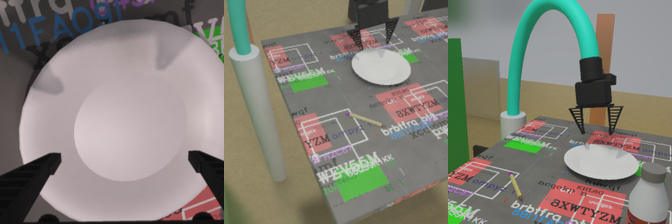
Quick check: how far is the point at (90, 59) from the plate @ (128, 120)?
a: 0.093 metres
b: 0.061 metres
b
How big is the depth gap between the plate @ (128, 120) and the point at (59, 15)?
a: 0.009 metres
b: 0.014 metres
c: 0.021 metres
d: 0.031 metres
d
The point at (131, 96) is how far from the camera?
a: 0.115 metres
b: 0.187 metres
b
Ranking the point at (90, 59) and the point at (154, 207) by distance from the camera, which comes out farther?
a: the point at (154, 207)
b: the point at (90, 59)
a
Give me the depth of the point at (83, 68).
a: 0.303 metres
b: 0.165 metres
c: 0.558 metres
b
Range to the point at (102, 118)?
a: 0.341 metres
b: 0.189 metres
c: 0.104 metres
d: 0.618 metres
b
